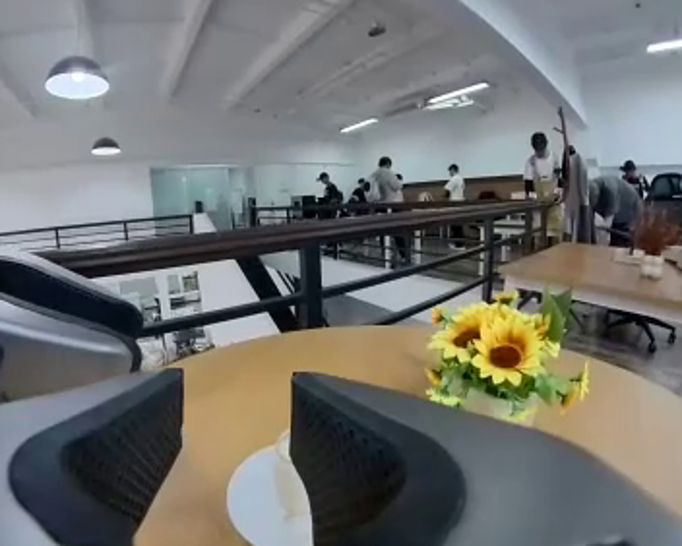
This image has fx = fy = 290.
**the spot at (229,105) vs the spot at (388,124), which is further away**
spot at (388,124)

**Does the spot at (229,128) lie farther from the camera than the spot at (99,124)? Reply YES or NO.**
YES

**Is the separation between the spot at (268,260) and the camera under 14 m? Reply YES or NO.**
YES

**Need depth of the spot at (49,109) from the camera. Use metres. Number only.**
3.0

**Estimate the real-world distance between the spot at (388,124) and the spot at (99,124). Use metres. Number only.**
6.2

**how far away is the spot at (167,463) from the spot at (229,128)
Use metres. Number only.**
6.4

